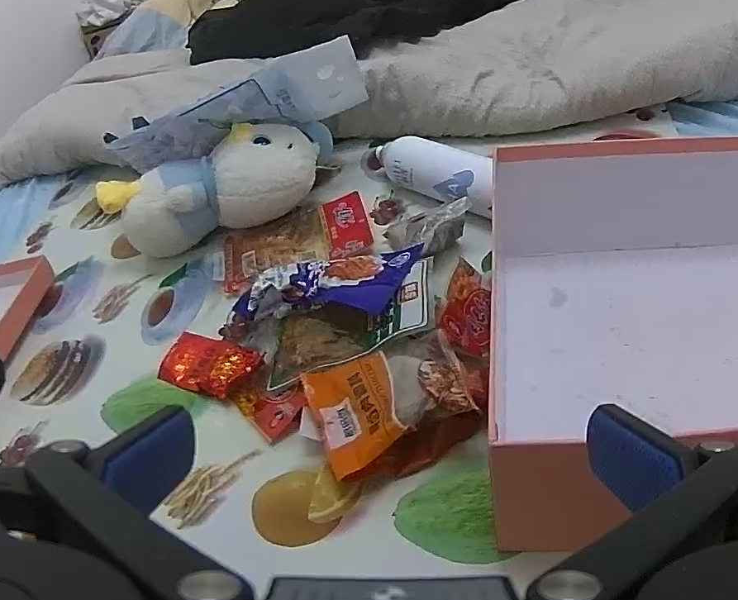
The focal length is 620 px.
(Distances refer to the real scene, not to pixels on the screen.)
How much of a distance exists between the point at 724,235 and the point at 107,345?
2.009 ft

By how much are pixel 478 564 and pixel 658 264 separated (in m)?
0.323

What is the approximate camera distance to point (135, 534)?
2.64 inches

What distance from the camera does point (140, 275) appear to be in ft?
2.171

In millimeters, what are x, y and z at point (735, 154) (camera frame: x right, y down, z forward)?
(318, -124, 456)

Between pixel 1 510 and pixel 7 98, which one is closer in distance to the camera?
pixel 1 510

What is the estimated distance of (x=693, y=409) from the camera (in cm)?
39.7

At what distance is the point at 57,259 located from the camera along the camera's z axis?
0.728 metres

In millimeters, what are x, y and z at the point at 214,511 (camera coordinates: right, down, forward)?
(-109, 150, 407)

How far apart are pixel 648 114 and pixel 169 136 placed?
0.590 meters

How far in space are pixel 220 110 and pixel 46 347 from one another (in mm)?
318

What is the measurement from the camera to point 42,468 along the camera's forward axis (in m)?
0.079

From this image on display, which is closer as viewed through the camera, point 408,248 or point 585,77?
point 408,248

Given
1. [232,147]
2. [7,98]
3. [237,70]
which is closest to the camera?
[232,147]

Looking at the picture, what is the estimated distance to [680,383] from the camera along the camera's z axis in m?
0.417

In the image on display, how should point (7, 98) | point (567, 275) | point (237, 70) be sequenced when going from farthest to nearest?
point (7, 98), point (237, 70), point (567, 275)

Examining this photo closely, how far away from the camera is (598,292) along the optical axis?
507mm

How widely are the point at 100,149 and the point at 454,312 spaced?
642 mm

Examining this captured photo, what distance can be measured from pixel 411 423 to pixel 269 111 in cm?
40.9

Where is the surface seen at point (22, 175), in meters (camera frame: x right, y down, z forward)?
(-0.609, -0.209, 0.940)

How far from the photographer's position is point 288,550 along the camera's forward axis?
0.375 meters

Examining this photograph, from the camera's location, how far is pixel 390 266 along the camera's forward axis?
0.520 m

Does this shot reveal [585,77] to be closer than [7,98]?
Yes
